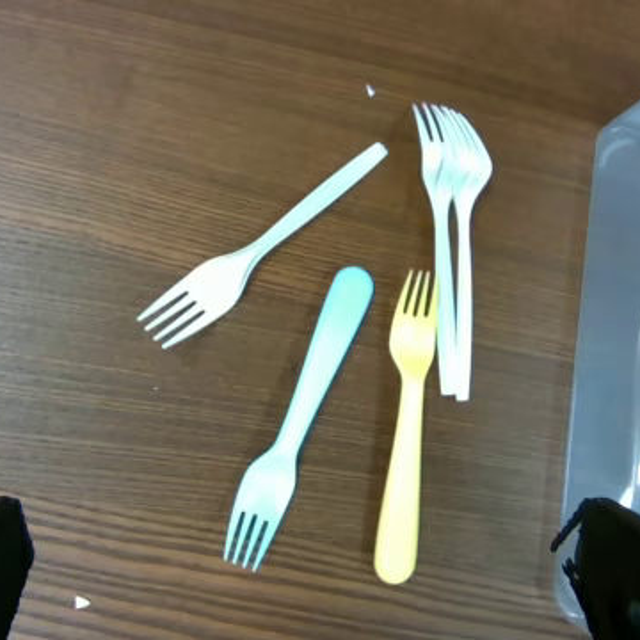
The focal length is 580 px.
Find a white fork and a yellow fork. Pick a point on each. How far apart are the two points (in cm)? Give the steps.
White fork: pixel (203, 296), depth ≈ 29.0 cm
Yellow fork: pixel (416, 313), depth ≈ 31.2 cm
Difference in the image plane ≈ 11.1 cm
Depth difference = 31.2 − 29.0 = 2.2 cm
Straight-line distance = √(difference in the image plane² + depth difference²) = √(11.1² + 2.2²) = 11.3 cm
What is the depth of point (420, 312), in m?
0.312
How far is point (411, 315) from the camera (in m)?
0.311
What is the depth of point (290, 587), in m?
0.282
